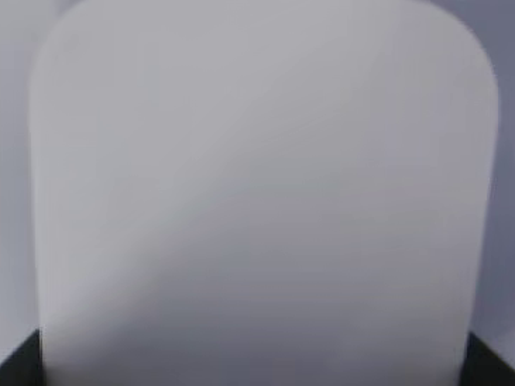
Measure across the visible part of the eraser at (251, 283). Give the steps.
Real span ≈ 6.1 cm
Opposite edges: (38, 283), (476, 283)
Span in pixels = 476 - 38 = 438 px
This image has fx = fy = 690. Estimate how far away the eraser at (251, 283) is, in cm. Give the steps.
Depth = focal length * real span / span in pixels = 690 * 6.1 / 438 = 9.6 cm
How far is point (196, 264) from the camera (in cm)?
9.5
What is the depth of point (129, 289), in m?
0.10
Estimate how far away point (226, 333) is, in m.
0.10
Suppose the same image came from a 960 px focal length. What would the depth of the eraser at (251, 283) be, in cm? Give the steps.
Depth = focal length * real span / span in pixels = 960 * 6.1 / 438 = 13.4 cm
